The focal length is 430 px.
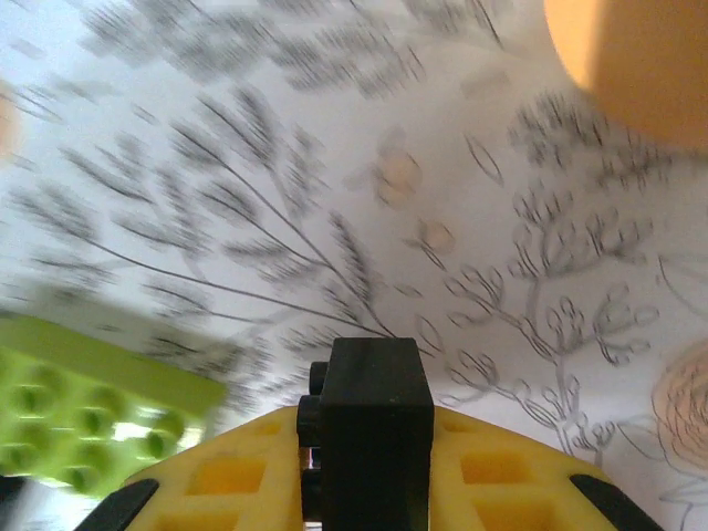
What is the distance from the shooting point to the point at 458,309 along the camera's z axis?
115 millimetres

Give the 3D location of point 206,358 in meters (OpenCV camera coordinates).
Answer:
(-0.043, 0.026, 0.122)

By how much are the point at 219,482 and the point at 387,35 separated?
0.104 m

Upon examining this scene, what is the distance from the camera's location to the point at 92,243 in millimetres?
119

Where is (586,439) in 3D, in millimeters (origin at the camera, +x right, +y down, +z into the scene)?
(63, 48, 118)

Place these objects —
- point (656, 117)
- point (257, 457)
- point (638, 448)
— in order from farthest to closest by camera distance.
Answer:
1. point (638, 448)
2. point (656, 117)
3. point (257, 457)

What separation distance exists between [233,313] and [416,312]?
0.050 metres

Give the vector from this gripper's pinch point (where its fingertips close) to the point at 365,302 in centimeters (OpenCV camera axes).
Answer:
(0.1, -2.6, 2.3)

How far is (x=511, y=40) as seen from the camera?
0.105 meters

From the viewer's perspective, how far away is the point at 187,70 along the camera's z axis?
11.1cm

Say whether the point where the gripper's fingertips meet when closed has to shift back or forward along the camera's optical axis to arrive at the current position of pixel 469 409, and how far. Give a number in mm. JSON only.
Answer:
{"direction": "forward", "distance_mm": 25}

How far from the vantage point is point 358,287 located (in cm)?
11.6

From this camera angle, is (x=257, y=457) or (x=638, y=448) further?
(x=638, y=448)

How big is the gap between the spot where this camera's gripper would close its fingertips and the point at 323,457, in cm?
2.1

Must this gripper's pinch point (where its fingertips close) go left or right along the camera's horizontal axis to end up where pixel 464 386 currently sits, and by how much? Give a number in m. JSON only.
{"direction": "right", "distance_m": 0.028}

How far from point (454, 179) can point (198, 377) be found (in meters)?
0.089

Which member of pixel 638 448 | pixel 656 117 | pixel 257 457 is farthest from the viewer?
pixel 638 448

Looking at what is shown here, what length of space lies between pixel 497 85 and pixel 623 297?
0.063 meters

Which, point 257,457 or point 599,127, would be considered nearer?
point 257,457

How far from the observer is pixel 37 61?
0.371 feet

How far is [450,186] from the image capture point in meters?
0.111

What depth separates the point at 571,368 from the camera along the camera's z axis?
4.53 inches

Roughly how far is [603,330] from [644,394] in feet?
0.070

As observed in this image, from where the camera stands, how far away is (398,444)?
73 millimetres

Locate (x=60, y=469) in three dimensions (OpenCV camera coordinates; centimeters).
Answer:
(-7.3, 5.0, 10.5)

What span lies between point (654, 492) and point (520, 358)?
0.177ft

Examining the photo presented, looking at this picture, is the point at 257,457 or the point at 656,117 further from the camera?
the point at 656,117
